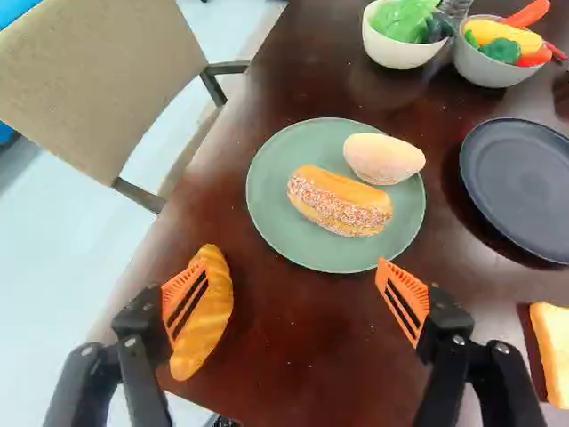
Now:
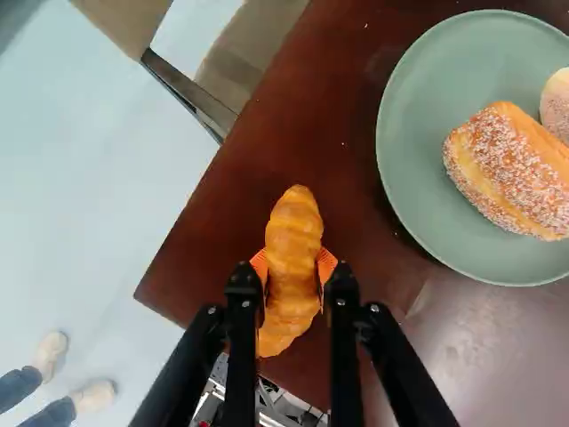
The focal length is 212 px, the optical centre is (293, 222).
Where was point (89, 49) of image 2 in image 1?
[75, 184]
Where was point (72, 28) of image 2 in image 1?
[61, 171]
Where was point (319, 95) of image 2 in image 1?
[215, 184]
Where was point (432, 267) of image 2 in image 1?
[307, 273]
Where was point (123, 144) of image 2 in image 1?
[100, 255]
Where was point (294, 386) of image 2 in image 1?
[210, 401]
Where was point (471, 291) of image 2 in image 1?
[340, 285]
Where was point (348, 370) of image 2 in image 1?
on the gripper
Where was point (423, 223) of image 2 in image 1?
[289, 244]
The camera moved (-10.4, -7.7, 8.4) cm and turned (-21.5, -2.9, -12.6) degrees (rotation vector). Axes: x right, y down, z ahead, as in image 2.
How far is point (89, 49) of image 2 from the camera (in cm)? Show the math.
Same point in image 1: (75, 184)
Lens distortion: too large to triangulate
Estimated depth ≈ 93.8 cm
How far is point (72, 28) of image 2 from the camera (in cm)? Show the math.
Same point in image 1: (61, 171)
Lens distortion: too large to triangulate
Estimated depth ≈ 94.0 cm
